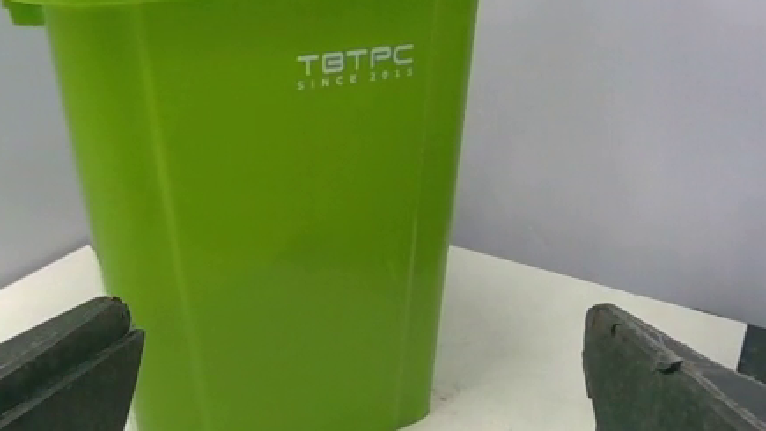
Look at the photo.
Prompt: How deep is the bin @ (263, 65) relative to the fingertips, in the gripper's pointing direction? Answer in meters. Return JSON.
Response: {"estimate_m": 0.259}

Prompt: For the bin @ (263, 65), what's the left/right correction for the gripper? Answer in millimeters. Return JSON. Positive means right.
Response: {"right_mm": -64}

